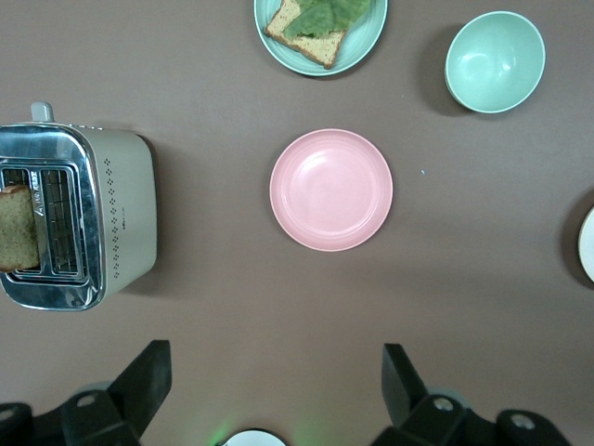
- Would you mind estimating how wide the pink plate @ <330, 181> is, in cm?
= 20.0
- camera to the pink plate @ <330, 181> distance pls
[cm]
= 60.2
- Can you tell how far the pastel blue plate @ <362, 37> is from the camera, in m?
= 0.549
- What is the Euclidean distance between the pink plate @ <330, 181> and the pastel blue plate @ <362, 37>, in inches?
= 8.9
